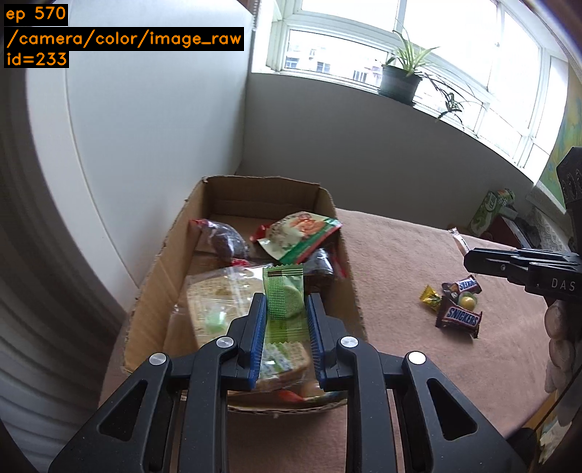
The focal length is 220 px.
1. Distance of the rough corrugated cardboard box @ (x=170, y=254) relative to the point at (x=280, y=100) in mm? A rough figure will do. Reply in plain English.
Straight-line distance, the point at (x=280, y=100) to the rough corrugated cardboard box @ (x=170, y=254): 611 millimetres.
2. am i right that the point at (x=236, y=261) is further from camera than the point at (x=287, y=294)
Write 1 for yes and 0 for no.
1
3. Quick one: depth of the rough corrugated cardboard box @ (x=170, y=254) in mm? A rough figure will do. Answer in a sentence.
The depth of the rough corrugated cardboard box @ (x=170, y=254) is 196 millimetres.
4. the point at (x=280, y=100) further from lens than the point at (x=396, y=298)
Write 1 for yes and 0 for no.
1
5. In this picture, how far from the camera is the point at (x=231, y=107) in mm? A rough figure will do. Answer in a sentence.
The point at (x=231, y=107) lies at roughly 493 millimetres from the camera.
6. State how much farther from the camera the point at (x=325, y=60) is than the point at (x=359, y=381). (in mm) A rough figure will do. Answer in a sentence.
The point at (x=325, y=60) is farther from the camera than the point at (x=359, y=381) by 974 millimetres.
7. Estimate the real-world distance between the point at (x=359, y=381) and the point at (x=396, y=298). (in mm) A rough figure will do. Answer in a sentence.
Measured in 3D, the distance from the point at (x=359, y=381) to the point at (x=396, y=298) is 226 millimetres.
